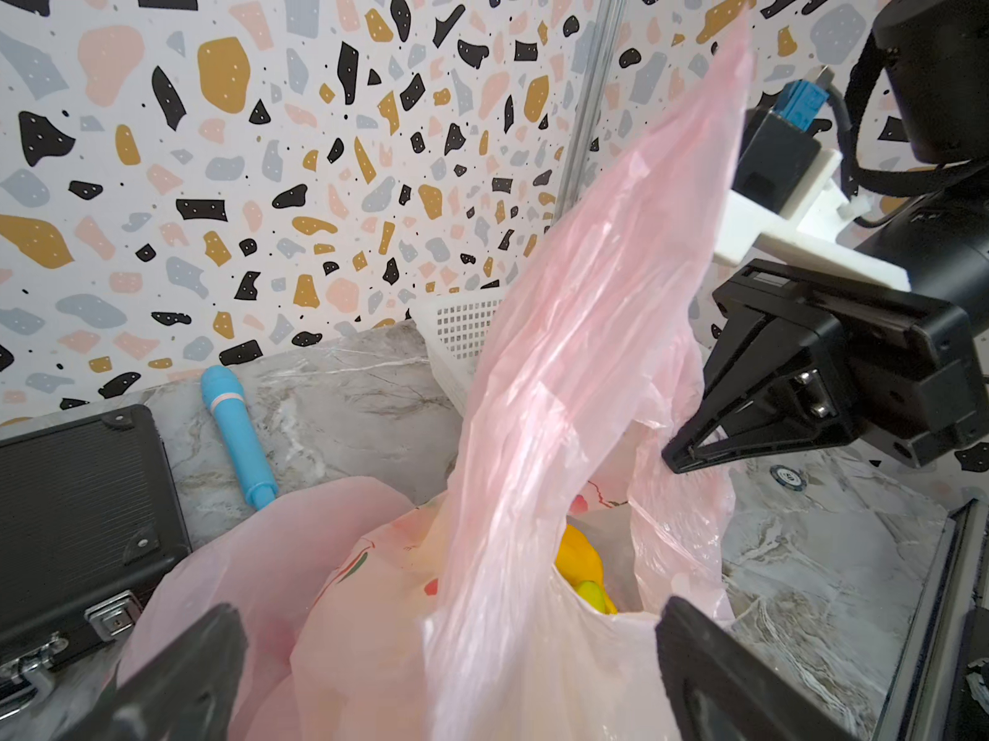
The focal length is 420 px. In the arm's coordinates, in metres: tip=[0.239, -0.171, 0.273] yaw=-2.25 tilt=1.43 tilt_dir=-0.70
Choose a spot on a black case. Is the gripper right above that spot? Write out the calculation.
Black case: pixel (5, 531)
Where the gripper would land: below the picture
Error right in the picture ~ -0.312 m
Error up in the picture ~ 0.149 m
Picture right, in the arm's axes = (cos(yaw), sin(yaw)) = (cos(-2.25), sin(-2.25)) = (-0.628, -0.778)
Picture up, in the arm's axes = (-sin(yaw), cos(yaw)) = (0.778, -0.628)
Move = error right * picture right + error up * picture up = -0.312 * (-0.628, -0.778) + 0.149 * (0.778, -0.628) = (0.312, 0.149) m
New position = tip + move = (0.239, -0.171) + (0.312, 0.149) = (0.551, -0.022) m
Length of the move = sqrt(0.312**2 + 0.149**2) = 0.346 m
Lined up (within 0.02 m)? 0.346 >= 0.02, so no
